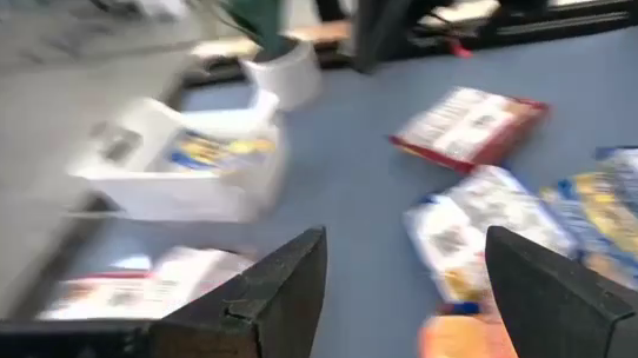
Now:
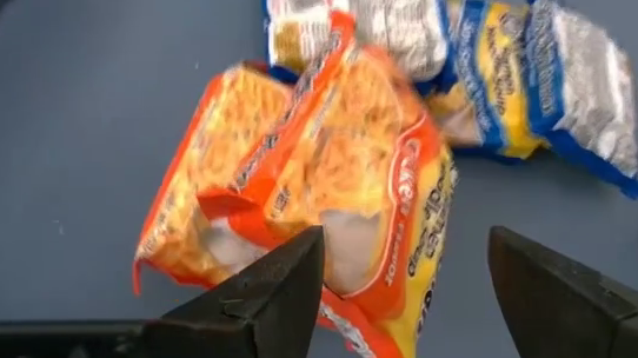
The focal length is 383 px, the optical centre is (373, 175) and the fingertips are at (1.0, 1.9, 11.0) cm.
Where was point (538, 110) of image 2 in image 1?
out of view
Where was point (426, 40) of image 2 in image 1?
[548, 235]
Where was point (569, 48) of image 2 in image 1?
out of view
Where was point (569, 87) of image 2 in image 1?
out of view
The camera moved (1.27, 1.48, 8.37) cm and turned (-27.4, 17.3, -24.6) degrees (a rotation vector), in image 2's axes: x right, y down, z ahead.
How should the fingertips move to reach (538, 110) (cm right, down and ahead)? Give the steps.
Same point in image 1: out of view, so can't triangulate
Depth by eye ≈ 23.6 cm
Right of the camera ≈ 10.3 cm
Down from the camera ≈ -4.1 cm
Offset = (right, down, depth) - fingertips = (10.3, -4.1, 23.6) - (1.0, 1.9, 11.0) = (9.3, -6.0, 12.6) cm
Would the fingertips close on that exact spot? no
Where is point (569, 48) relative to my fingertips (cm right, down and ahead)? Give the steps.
Same point in image 1: out of view, so can't triangulate
Depth by eye ≈ 25.7 cm
Right of the camera ≈ 13.3 cm
Down from the camera ≈ -8.6 cm
Offset = (right, down, depth) - fingertips = (13.3, -8.6, 25.7) - (1.0, 1.9, 11.0) = (12.3, -10.5, 14.7) cm
Would the fingertips close on that exact spot? no
